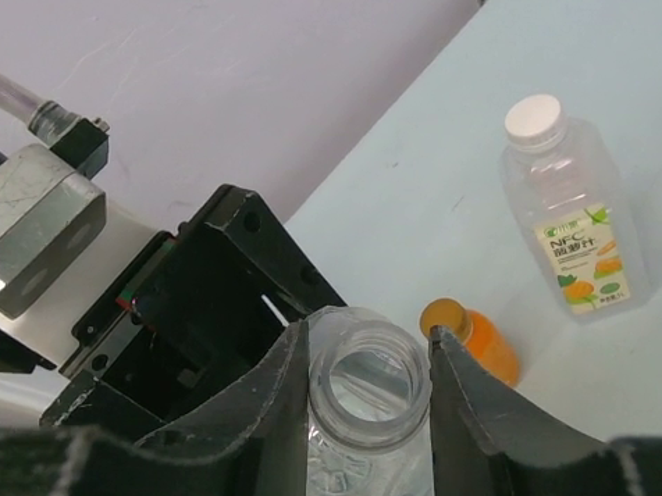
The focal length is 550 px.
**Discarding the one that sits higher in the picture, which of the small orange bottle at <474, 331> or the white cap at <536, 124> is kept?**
the small orange bottle

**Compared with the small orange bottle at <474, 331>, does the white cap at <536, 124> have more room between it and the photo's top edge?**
no

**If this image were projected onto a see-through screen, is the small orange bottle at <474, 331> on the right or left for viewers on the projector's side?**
right

